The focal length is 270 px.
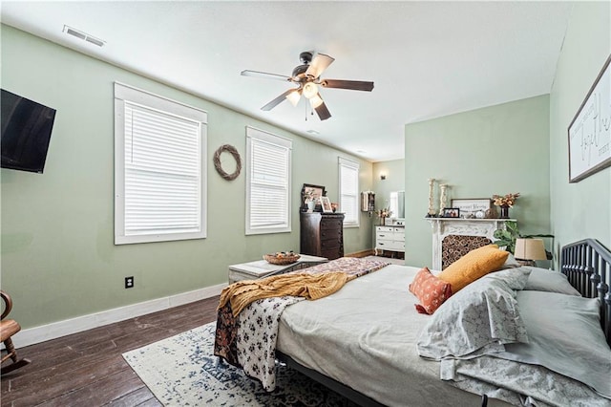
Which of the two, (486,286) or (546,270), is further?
(546,270)

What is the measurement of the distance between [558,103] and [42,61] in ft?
17.3

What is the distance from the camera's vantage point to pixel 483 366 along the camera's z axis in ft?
3.52

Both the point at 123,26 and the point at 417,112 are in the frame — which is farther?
the point at 417,112

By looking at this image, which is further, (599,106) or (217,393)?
(217,393)

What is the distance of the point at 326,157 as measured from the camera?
6.28m

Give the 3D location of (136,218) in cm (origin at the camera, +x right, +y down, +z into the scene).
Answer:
(-199, 17, 316)

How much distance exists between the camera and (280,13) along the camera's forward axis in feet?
7.19

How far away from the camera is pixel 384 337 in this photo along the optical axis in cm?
133

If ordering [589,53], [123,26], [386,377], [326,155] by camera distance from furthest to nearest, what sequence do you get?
1. [326,155]
2. [123,26]
3. [589,53]
4. [386,377]

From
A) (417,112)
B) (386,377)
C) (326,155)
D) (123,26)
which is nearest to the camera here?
(386,377)

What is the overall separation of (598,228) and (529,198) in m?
2.75

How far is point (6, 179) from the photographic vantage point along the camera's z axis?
2340mm

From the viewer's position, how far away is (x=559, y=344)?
1040 mm

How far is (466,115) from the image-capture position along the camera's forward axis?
4.33 metres

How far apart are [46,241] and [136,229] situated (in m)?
0.77

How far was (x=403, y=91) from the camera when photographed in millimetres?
3576

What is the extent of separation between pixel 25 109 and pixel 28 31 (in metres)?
0.82

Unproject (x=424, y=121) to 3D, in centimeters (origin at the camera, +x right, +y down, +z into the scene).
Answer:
(209, -144, 474)

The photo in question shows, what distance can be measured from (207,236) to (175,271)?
0.62m

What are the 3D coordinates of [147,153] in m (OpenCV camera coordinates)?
(-1.92, -0.61, 3.26)

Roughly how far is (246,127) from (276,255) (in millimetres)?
2266

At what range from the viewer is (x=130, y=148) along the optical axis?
10.2 feet
